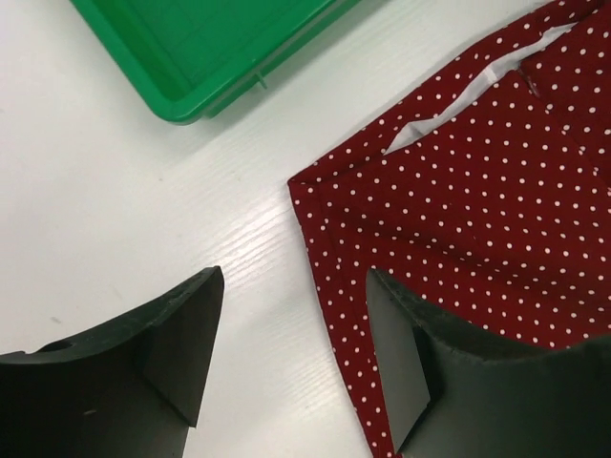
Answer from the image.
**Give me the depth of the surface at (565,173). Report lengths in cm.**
24.5

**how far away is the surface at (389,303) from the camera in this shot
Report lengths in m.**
0.109

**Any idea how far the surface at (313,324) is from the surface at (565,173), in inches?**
7.9

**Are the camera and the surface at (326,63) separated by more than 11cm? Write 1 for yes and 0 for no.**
1

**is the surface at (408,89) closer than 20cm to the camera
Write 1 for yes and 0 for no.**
0

